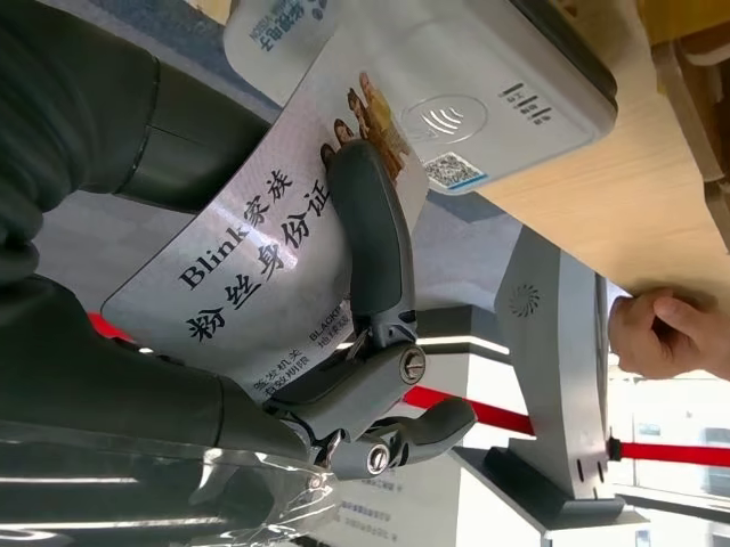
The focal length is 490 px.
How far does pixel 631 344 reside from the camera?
0.41m

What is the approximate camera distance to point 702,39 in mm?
89

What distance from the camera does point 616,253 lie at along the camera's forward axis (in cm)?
34.2

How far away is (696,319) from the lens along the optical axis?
1.246 ft
